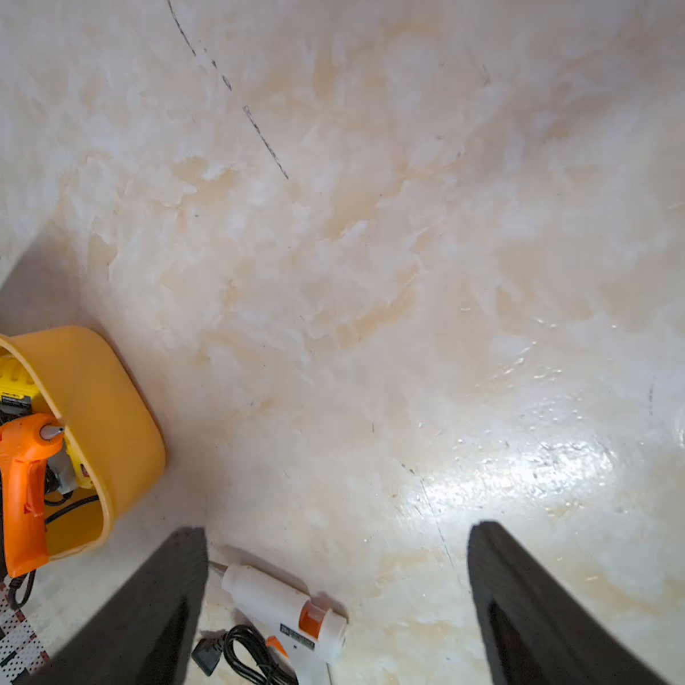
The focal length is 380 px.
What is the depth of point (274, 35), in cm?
19.3
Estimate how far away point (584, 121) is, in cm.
15.1
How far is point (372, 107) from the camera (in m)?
0.18
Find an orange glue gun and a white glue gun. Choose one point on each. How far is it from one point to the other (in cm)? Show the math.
Orange glue gun: pixel (29, 438), depth: about 26.2 cm
White glue gun: pixel (303, 631), depth: about 28.3 cm
Gap across the image: about 23.2 cm
Depth gap = 28.3 - 26.2 = 2.1 cm
Straight-line distance = sqrt(gap across the image^2 + depth gap^2) = sqrt(23.2^2 + 2.1^2) = 23.3 cm
